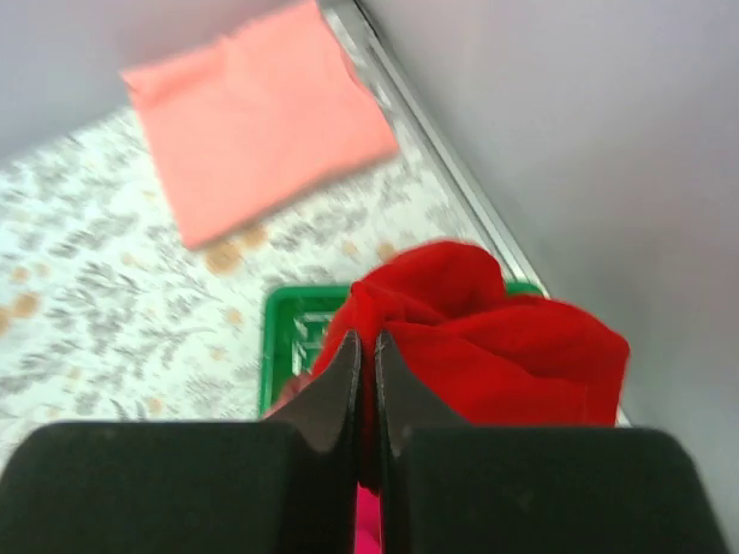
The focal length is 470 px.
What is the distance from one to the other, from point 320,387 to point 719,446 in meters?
0.386

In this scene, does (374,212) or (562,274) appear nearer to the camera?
(562,274)

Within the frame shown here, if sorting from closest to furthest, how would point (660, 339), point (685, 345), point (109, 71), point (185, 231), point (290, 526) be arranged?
point (290, 526)
point (685, 345)
point (660, 339)
point (185, 231)
point (109, 71)

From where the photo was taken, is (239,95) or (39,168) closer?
(239,95)

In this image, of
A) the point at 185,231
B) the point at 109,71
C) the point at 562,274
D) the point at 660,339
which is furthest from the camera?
the point at 109,71

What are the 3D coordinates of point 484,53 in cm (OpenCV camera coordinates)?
(9.3, -18.1, 37.9)

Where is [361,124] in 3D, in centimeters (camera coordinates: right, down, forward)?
(-0.9, -15.9, 49.3)

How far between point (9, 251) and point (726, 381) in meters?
0.689

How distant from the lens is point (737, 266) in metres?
0.251

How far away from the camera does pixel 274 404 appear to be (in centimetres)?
40.4

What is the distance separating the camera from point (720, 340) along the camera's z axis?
0.955ft

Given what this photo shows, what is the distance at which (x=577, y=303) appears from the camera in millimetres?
448

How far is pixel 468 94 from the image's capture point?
1.454ft

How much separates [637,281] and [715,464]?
165mm

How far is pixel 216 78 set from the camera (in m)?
0.529

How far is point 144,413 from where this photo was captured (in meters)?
0.469

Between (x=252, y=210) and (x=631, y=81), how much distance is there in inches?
14.06

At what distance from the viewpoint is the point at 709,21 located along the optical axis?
20.1 cm

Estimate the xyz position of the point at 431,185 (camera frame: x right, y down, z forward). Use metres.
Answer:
(0.067, -0.098, 0.508)

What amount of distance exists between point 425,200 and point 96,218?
1.216 ft

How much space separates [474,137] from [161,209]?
1.145ft

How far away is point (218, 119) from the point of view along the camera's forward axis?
0.518m
